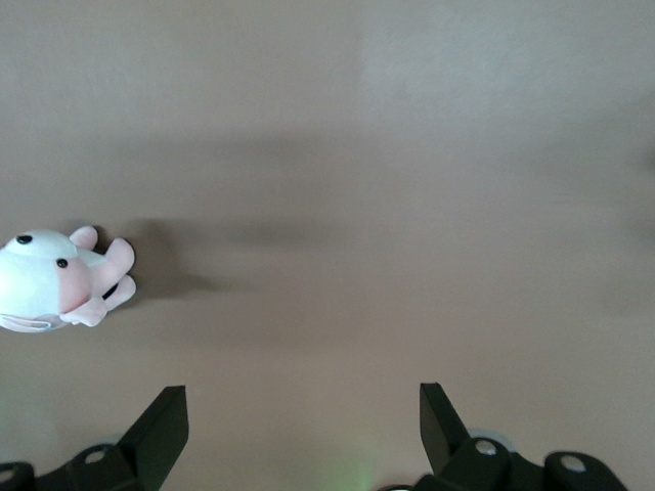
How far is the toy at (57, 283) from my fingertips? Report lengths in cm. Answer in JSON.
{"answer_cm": 38.2}
